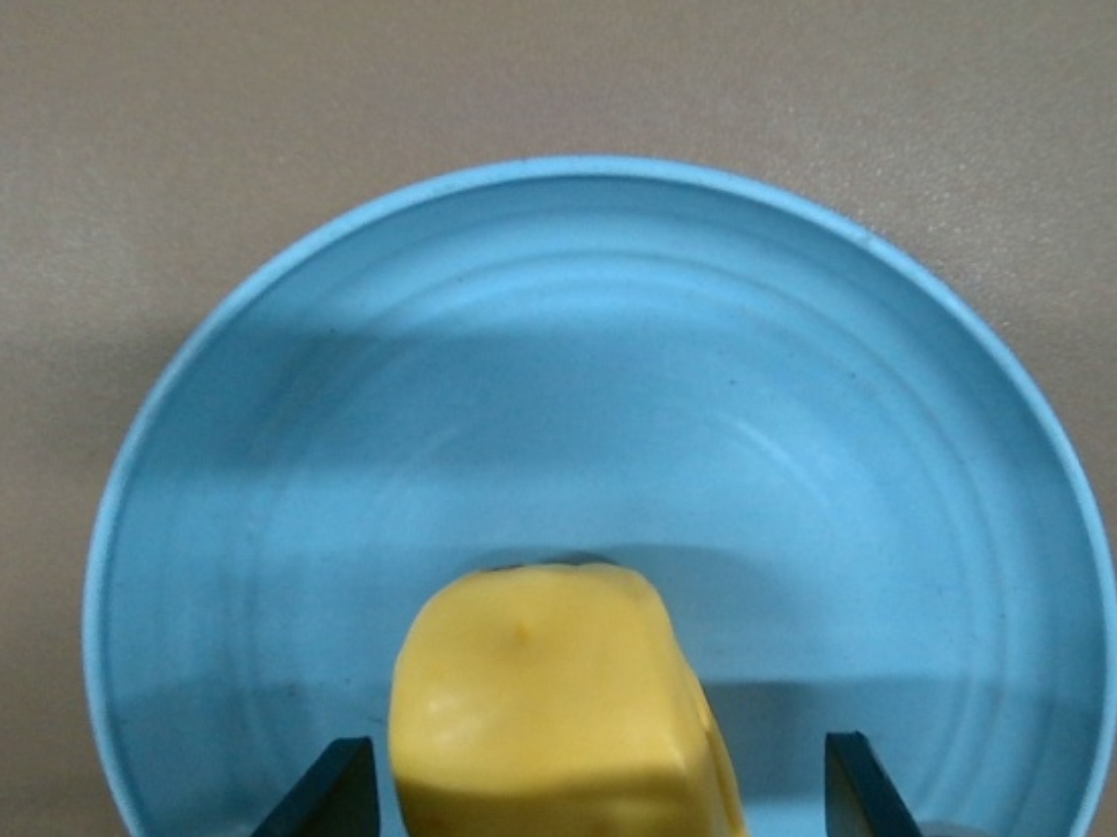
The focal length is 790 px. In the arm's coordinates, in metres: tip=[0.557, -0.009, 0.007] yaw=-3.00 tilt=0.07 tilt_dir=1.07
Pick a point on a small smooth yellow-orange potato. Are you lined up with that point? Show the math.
Small smooth yellow-orange potato: pixel (570, 761)
Spot straight below the gripper: (601, 756)
Offset right in the picture ~ -0.001 m
Offset up in the picture ~ 0.019 m
Picture right, in the arm's axes = (cos(yaw), sin(yaw)) = (cos(-3.00), sin(-3.00)) = (-0.990, -0.141)
Picture up, in the arm's axes = (-sin(yaw), cos(yaw)) = (0.141, -0.990)
Move = offset right * picture right + offset up * picture up = -0.001 * (-0.990, -0.141) + 0.019 * (0.141, -0.990) = (0.004, -0.019) m
New position = tip + move = (0.557, -0.009) + (0.004, -0.019) = (0.561, -0.028) m
Length of the move = sqrt(0.004**2 + (-0.019)**2) = 0.019 m
Lined up (within 0.02 m)? 0.019 < 0.02, so yes
